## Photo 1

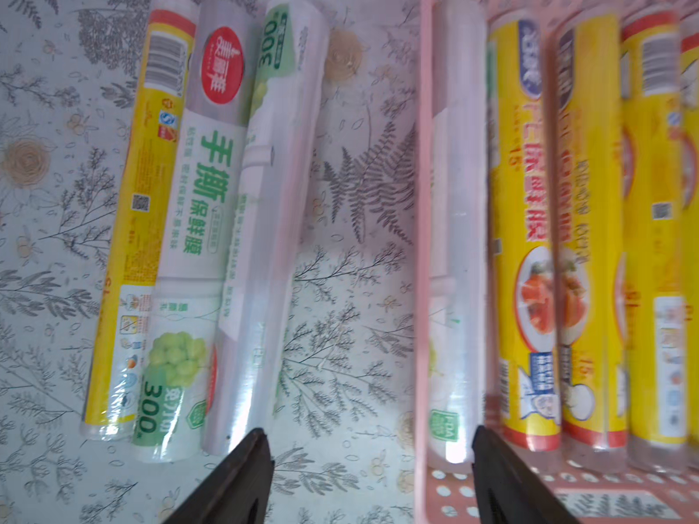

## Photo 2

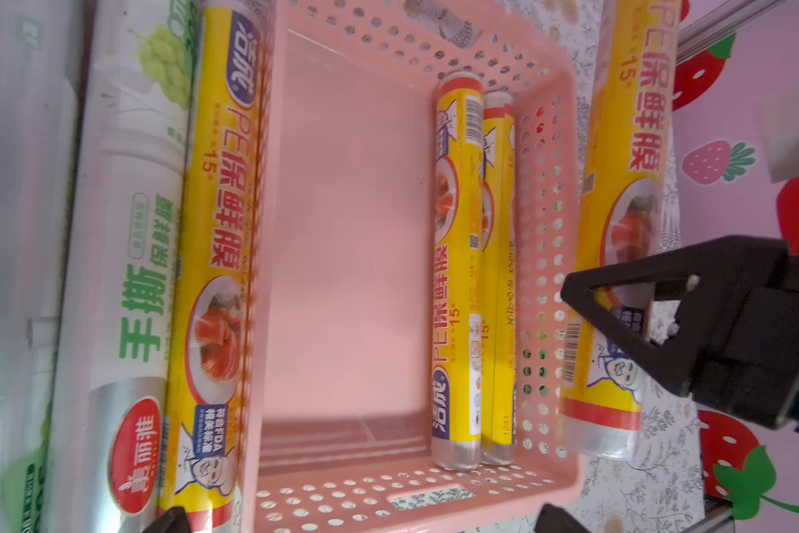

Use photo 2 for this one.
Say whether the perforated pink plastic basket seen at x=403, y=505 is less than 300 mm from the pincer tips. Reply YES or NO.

YES

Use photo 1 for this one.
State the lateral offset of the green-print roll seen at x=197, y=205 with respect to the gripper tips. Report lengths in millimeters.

Left 125 mm

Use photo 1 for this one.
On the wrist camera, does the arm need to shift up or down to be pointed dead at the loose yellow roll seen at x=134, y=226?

Up

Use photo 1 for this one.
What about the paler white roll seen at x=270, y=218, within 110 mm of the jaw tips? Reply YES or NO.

NO

